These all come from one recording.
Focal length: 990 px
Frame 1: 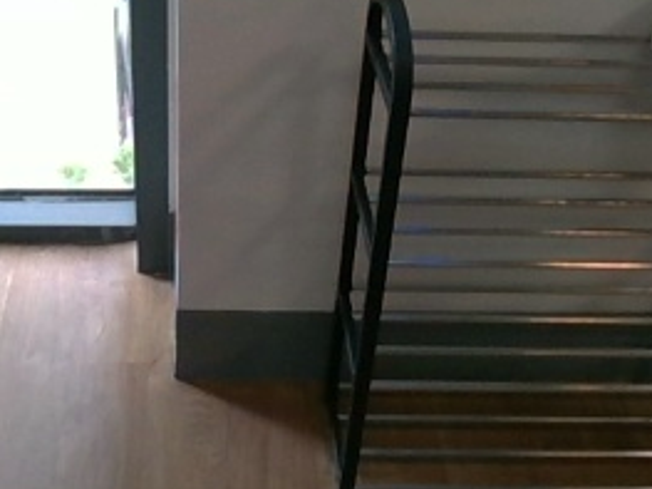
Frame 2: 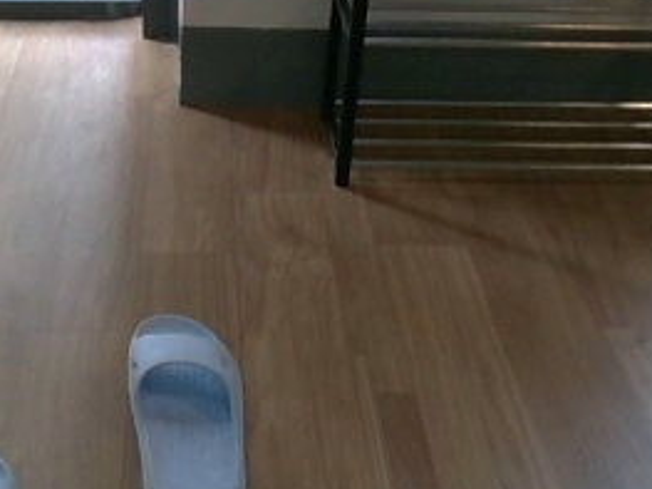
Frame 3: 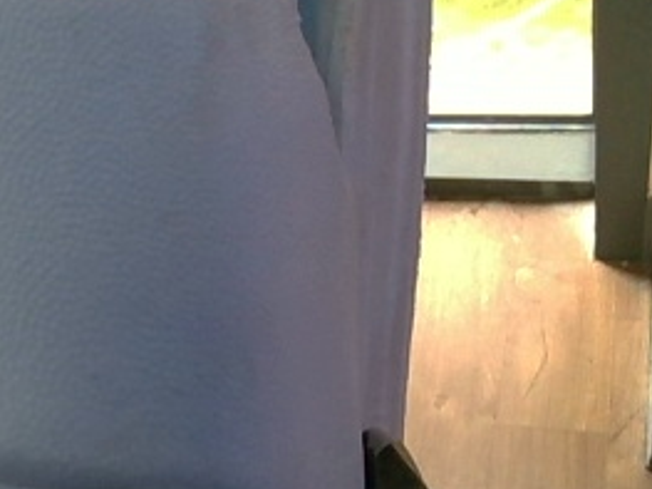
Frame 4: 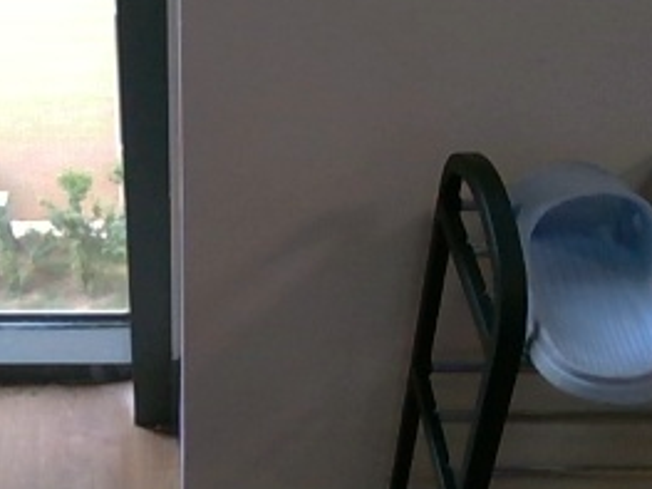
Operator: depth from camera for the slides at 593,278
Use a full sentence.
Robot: Seen from the camera, the slides at 593,278 lies at a depth of 24.7 inches.
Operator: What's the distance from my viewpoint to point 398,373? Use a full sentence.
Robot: The distance between the lens and point 398,373 is 30.4 inches.
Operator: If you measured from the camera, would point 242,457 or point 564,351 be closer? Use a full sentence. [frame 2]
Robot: When point 242,457 and point 564,351 are compared by distance to the camera, the closer is point 242,457.
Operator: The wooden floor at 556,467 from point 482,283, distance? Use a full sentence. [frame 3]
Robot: The vector from the wooden floor at 556,467 to point 482,283 has a length of 9.3 inches.
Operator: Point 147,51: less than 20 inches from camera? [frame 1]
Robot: No.
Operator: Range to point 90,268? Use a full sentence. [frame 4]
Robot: The distance from the camera to point 90,268 is 46.6 inches.
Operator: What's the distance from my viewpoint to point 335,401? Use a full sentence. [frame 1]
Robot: Point 335,401 sits 45.4 inches from the camera.
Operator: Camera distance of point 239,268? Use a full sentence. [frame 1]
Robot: The camera sees point 239,268 at a depth of 44.1 inches.
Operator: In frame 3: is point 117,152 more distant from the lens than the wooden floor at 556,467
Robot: No.
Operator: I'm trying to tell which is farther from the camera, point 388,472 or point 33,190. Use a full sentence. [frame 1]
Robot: Of the pair point 388,472 and point 33,190, the one farther out is point 33,190.
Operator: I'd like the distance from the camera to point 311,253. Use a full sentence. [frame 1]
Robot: From the lens, point 311,253 is about 43.5 inches away.
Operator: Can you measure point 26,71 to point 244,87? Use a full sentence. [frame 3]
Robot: Point 244,87 lies at a distance from point 26,71 of about 0.6 inches.
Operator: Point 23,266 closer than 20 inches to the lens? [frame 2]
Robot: No.
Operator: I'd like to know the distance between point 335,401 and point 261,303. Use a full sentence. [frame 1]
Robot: Between point 335,401 and point 261,303, the distance is 5.6 inches.
